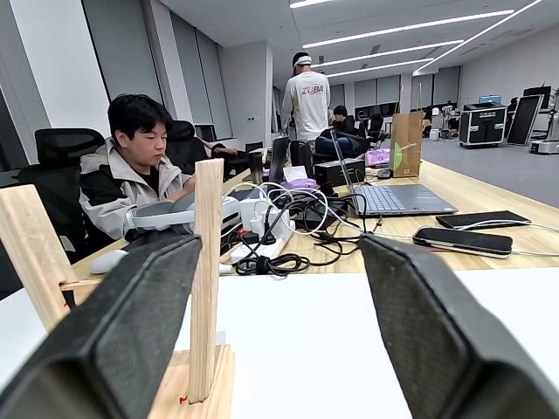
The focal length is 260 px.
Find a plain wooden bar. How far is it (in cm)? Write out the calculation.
Location: (210, 169)
Opposite edges: (202, 401), (209, 159)
Apparent span = sqrt((209 - 202)^2 + (401 - 159)^2) = 242 px
Actual span: about 21.7 cm
Distance = focal length * actual span / apparent span = 260 * 21.7 / 242 = 23.3 cm
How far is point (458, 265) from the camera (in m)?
0.459
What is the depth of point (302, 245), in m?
0.607
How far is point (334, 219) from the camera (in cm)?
73.4
